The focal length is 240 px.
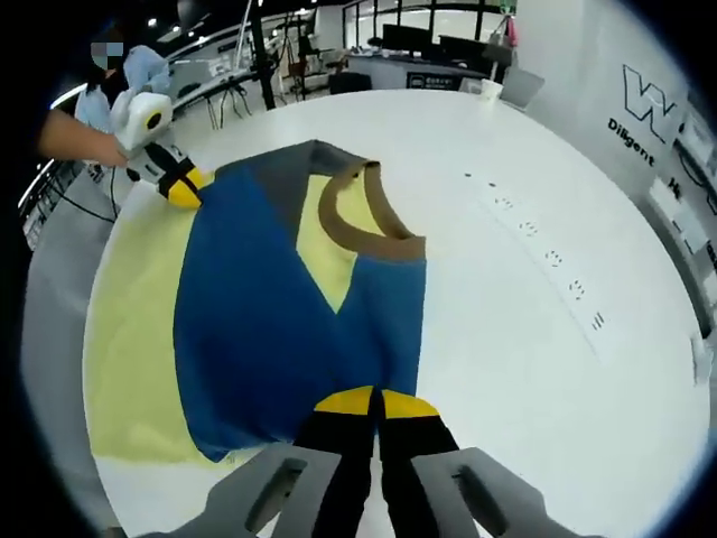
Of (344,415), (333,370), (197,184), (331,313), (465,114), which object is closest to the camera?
(344,415)

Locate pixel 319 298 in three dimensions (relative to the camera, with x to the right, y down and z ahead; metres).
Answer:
(-0.036, 0.012, 0.158)

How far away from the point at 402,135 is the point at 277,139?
20.8cm

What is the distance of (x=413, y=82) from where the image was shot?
56.45 inches

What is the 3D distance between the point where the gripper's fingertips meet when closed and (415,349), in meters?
0.021

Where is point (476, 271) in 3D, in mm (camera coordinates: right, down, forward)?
(87, -7, 184)

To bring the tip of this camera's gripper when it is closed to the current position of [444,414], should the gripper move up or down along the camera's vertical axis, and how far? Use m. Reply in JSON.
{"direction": "down", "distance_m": 0.029}

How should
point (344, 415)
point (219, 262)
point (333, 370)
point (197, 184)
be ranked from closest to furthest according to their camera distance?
1. point (344, 415)
2. point (333, 370)
3. point (219, 262)
4. point (197, 184)

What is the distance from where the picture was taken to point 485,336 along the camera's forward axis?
15.4 centimetres

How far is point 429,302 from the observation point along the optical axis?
169 millimetres

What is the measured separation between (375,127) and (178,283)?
36.4cm

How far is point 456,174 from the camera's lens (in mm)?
263

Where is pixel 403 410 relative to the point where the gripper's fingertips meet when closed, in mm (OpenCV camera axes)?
(1, -3, -43)

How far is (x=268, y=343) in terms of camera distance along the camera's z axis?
0.135m

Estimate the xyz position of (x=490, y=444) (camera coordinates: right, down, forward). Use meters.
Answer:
(0.077, 0.107, 0.113)

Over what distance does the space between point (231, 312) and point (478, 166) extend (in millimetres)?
335

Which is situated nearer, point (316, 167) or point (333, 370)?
point (333, 370)

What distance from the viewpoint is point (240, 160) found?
270 millimetres

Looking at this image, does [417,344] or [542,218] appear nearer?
[417,344]

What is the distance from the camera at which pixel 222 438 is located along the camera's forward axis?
0.324ft

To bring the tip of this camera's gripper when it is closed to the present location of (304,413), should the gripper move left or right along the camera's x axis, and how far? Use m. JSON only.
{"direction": "left", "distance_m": 0.050}

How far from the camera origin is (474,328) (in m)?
0.157

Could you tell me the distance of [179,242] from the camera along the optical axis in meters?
0.202

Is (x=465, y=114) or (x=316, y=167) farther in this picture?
(x=465, y=114)

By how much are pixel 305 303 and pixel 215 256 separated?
0.342 feet

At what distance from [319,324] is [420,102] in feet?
1.888

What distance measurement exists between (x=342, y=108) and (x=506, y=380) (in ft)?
1.789
